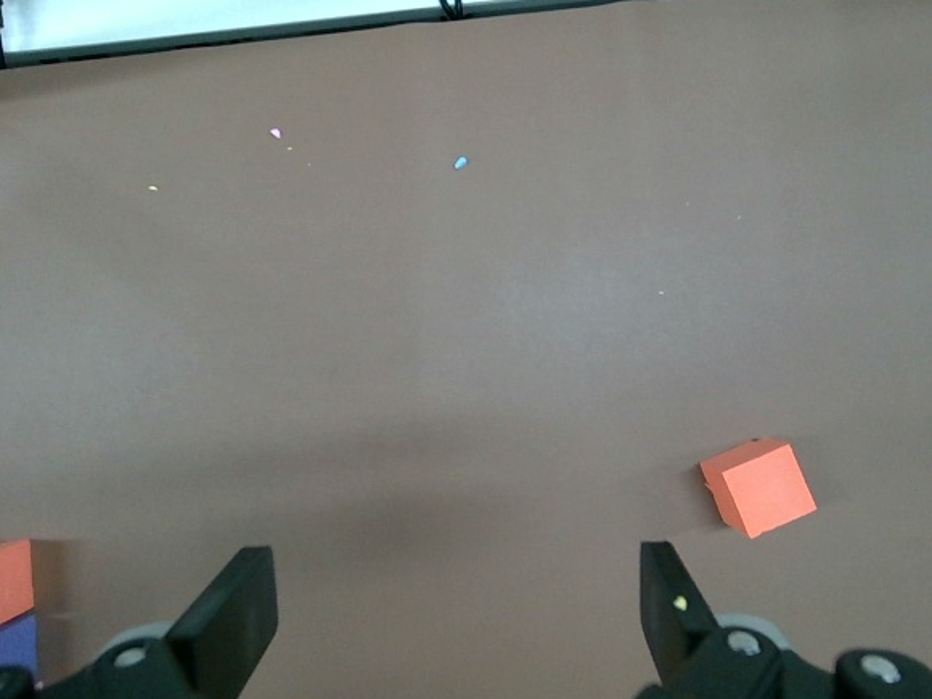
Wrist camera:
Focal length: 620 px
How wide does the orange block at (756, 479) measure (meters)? 0.073
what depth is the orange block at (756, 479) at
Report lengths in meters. 0.507
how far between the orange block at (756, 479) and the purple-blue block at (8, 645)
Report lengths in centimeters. 64.8
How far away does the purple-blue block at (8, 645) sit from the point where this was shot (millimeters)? 530
